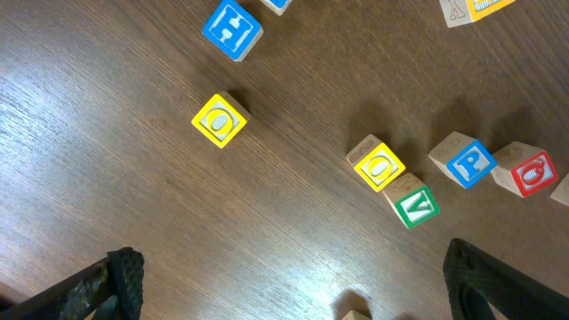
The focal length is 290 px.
true width of the yellow cube @ column 374, row 161 (metres):
0.04
the blue cube @ column 232, row 29 depth value (metres):
0.19
